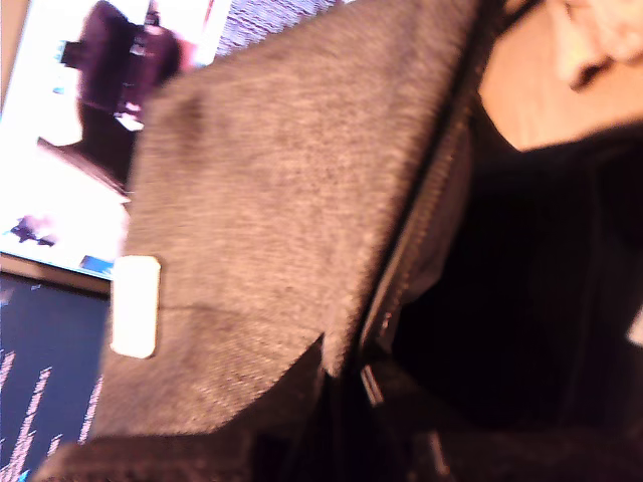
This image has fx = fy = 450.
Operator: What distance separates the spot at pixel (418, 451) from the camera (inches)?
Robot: Approximately 2.6 in
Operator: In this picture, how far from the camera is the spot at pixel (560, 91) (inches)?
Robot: Approximately 15.0 in
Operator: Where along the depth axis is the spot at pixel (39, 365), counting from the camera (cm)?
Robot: Approximately 46.9 cm
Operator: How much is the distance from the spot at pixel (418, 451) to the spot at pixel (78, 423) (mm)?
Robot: Approximately 509 mm
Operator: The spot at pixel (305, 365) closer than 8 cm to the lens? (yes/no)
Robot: No
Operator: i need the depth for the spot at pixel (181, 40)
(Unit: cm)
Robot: Approximately 48.2 cm
